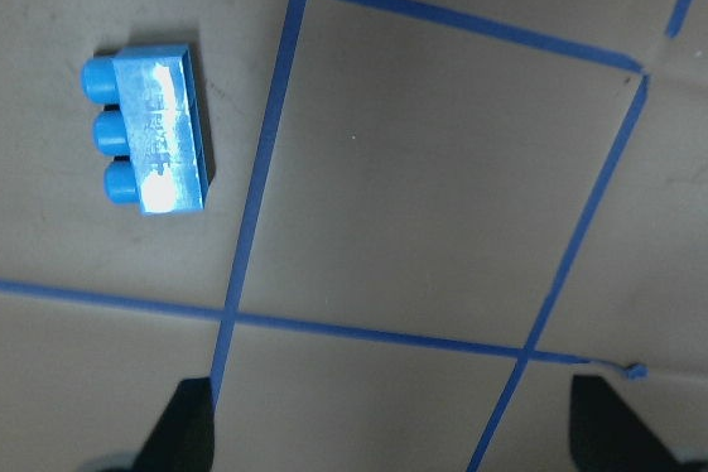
The straight-line distance between the gripper tips and the blue brick seen at (158, 128) is 22 centimetres.
